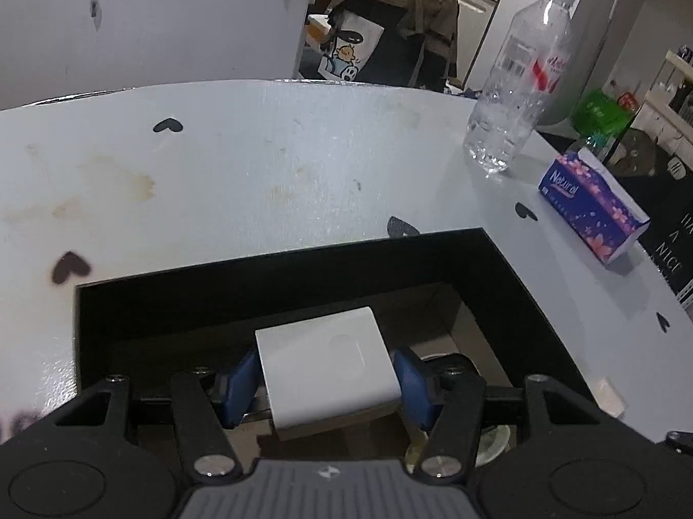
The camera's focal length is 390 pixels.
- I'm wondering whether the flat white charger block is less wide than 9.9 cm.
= Yes.
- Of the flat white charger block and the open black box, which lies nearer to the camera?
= flat white charger block
